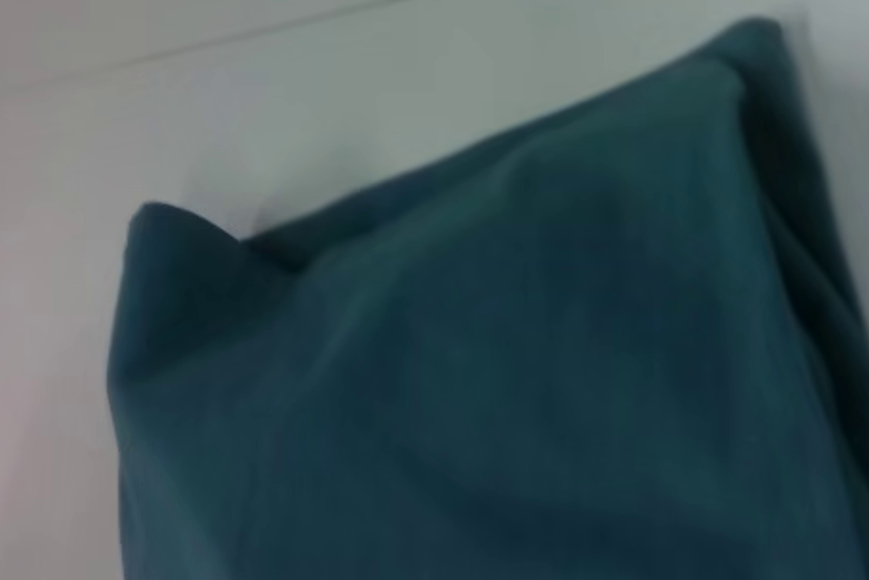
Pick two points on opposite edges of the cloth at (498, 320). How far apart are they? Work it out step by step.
Physical size ≈ 21.6 cm
Opposite edges: (117, 320), (860, 320)
Apparent size = 860 - 117 = 743 px
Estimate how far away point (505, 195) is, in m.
0.32
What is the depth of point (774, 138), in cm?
31.7
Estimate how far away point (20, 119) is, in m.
0.56
